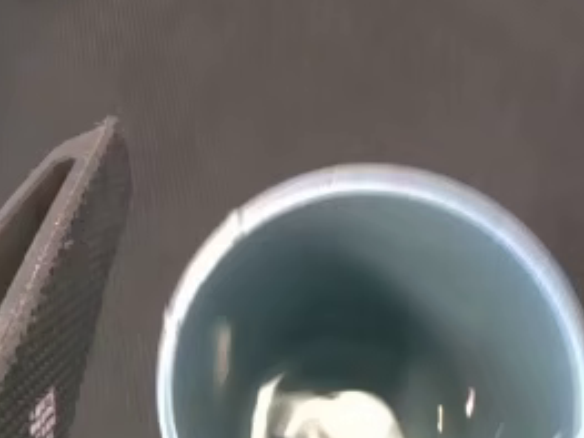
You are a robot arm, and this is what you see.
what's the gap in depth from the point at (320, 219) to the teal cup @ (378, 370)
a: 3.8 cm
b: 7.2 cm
b
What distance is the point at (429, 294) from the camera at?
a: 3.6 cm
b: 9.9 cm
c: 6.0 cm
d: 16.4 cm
d
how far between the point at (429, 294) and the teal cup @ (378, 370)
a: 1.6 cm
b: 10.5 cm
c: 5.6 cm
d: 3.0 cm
c
